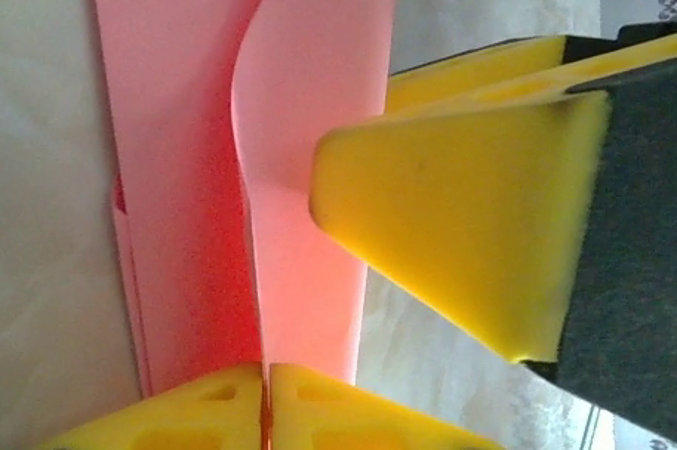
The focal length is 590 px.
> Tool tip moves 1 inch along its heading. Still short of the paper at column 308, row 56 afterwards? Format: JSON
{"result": true}
